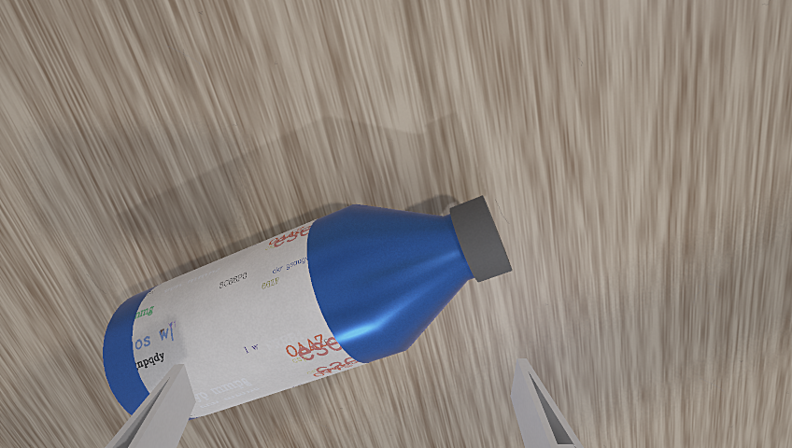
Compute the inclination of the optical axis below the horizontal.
Approximately 66 deg
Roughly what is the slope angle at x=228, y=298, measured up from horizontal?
Approximately 49 deg
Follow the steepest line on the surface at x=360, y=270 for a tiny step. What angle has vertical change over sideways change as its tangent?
Approximately 42 deg
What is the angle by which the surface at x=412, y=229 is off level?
Approximately 68 deg
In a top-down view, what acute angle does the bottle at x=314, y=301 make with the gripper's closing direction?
Approximately 24 deg
